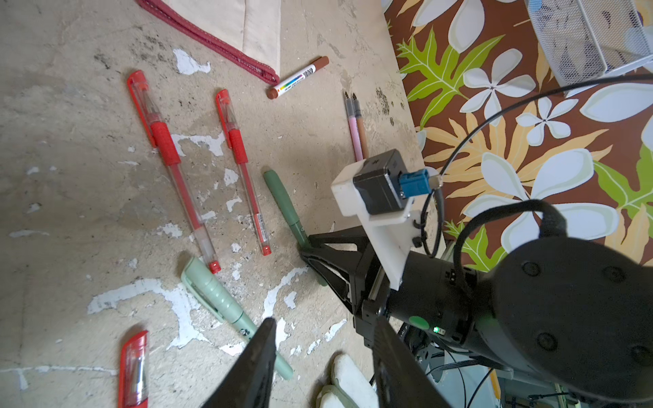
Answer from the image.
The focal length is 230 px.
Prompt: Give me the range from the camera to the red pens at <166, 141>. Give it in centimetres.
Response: 16.6 centimetres.

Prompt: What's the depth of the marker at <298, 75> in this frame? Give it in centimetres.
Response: 28.2 centimetres.

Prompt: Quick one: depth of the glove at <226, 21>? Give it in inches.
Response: 8.7 inches.

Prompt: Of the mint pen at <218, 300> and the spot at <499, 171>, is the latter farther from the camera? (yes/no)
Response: Yes.

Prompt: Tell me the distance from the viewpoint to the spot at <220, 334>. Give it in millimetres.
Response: 178 millimetres.

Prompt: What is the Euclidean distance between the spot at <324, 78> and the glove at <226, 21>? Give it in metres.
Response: 0.152 metres.

